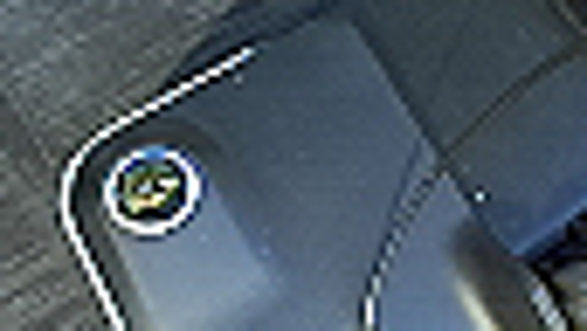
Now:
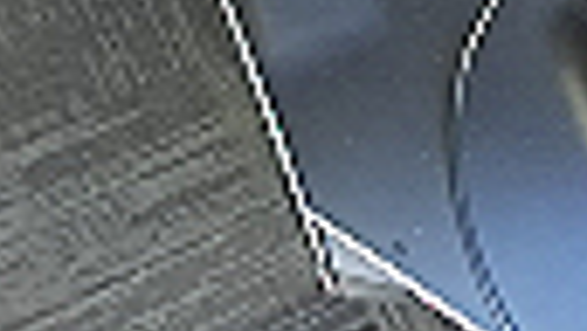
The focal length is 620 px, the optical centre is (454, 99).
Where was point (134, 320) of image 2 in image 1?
out of view
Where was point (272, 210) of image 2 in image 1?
out of view
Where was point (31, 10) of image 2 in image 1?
out of view
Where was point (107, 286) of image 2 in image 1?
out of view
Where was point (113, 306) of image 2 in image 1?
out of view
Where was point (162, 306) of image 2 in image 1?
out of view
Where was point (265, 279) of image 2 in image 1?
out of view
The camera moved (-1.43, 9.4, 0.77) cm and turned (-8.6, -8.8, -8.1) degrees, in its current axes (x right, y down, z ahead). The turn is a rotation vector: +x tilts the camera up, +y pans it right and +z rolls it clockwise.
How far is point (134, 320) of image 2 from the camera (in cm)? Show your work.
In image 1: out of view, so can't triangulate
Depth ≈ 64.2 cm
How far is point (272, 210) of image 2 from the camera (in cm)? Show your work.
In image 1: out of view, so can't triangulate
Depth ≈ 66.6 cm
